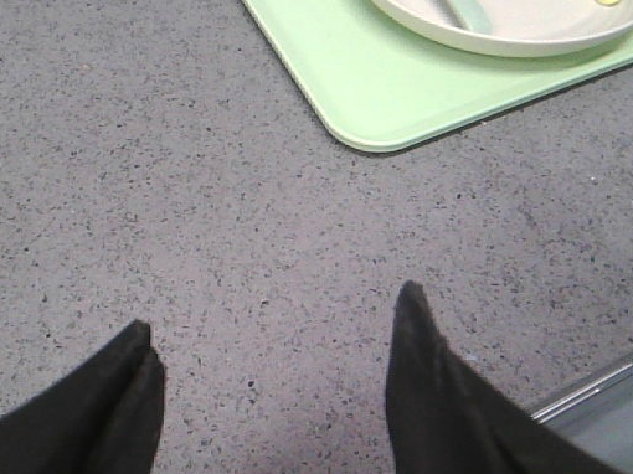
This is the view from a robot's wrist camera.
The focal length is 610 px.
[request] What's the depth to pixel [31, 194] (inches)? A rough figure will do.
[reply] 13 inches
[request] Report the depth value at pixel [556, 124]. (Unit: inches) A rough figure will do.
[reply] 15 inches
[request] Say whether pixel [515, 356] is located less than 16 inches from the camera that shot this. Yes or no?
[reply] Yes
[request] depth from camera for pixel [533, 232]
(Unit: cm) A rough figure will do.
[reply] 33 centimeters
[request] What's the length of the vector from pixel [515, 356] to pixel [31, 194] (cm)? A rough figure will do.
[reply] 26 centimeters
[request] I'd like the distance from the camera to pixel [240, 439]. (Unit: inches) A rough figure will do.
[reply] 10 inches
